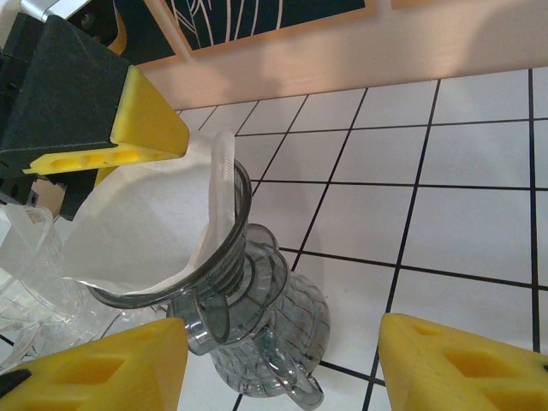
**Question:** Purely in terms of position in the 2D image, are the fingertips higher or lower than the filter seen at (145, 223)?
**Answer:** lower

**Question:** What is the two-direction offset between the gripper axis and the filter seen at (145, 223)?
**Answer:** left 8.1cm, down 2.8cm

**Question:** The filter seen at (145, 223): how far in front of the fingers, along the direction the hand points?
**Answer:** about 11.4cm

